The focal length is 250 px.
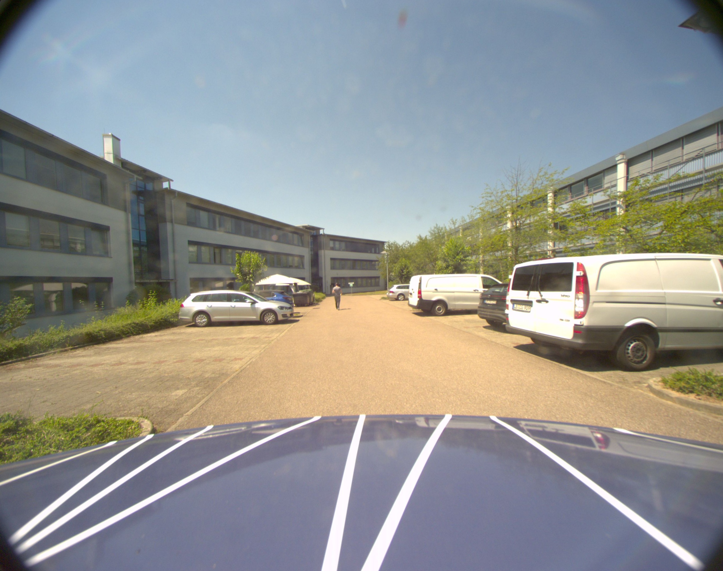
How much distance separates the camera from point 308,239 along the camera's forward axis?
1507 inches

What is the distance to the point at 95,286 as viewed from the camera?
15.1 meters

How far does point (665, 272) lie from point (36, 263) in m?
22.1

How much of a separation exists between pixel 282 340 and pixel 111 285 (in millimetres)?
15543

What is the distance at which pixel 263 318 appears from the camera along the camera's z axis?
10358mm

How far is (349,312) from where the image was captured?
15.3 meters

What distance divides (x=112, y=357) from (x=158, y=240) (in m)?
18.1

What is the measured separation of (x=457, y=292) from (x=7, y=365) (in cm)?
1334

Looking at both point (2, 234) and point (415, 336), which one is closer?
point (415, 336)

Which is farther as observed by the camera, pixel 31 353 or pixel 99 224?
pixel 99 224

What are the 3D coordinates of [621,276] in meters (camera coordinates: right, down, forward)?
(4.07, -0.18, 3.99)

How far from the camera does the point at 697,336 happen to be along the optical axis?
400 centimetres

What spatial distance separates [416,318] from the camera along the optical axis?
1166 cm

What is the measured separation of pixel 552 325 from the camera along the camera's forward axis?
4.32 m

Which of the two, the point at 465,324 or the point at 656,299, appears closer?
the point at 656,299

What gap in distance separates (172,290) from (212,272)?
3822mm

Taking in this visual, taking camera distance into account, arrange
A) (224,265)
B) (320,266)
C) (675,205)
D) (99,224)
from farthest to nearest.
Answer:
(320,266) → (224,265) → (99,224) → (675,205)

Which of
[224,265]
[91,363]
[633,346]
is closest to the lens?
[633,346]

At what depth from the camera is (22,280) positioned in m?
11.7

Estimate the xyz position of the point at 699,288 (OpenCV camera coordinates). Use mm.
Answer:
(5403, 9, 4080)

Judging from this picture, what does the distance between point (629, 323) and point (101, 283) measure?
23.0 meters

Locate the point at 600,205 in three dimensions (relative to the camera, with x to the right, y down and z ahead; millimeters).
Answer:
(18612, -6520, 19880)

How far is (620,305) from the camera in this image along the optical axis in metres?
3.88
